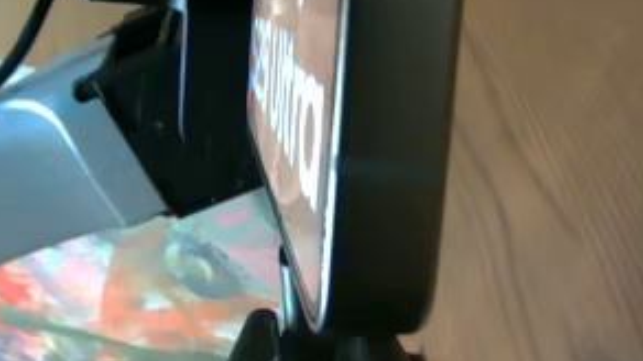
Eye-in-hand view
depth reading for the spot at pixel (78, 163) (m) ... 0.241
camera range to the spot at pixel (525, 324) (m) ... 0.460
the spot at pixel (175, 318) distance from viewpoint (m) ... 1.090
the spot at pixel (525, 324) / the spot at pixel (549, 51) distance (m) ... 0.185
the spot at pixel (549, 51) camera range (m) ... 0.499
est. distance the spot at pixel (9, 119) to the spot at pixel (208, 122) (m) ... 0.070
